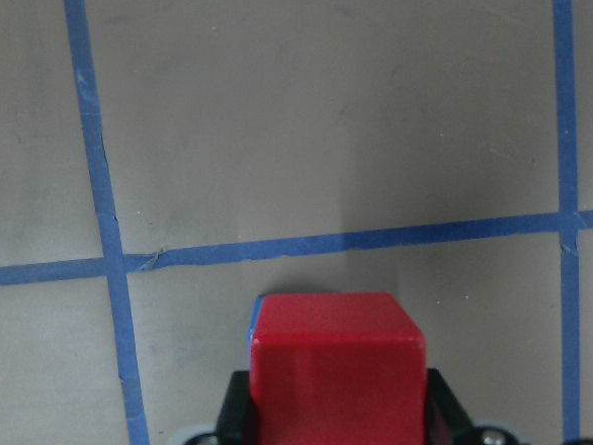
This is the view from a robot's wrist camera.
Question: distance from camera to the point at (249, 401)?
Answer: About 0.138 m.

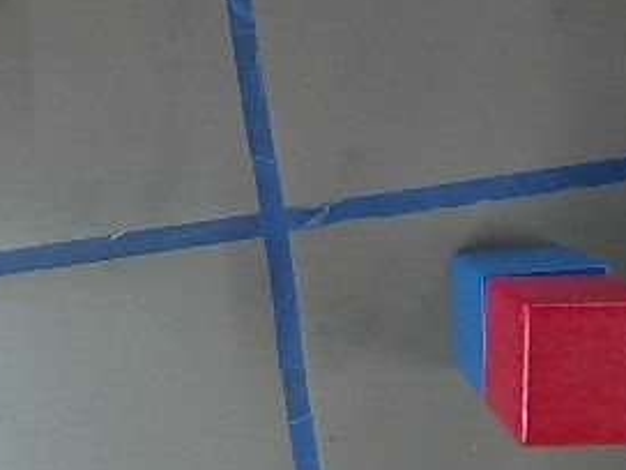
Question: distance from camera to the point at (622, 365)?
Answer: About 0.351 m.

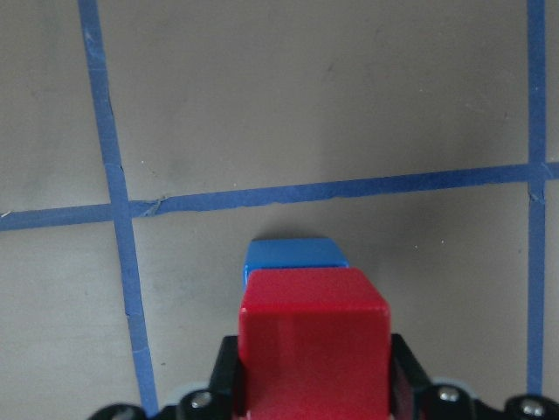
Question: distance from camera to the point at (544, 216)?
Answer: About 0.234 m.

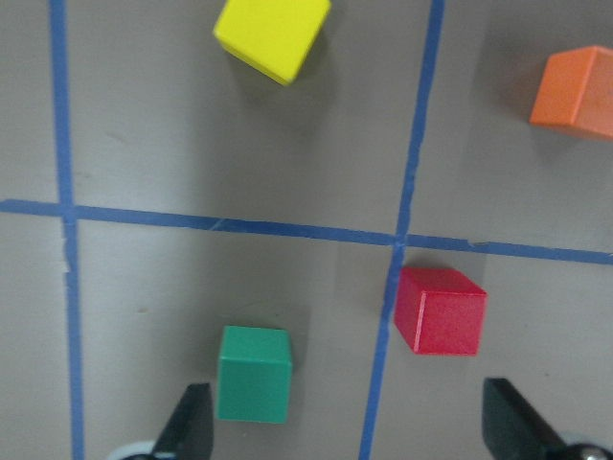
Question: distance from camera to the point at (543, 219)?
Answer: About 0.350 m.

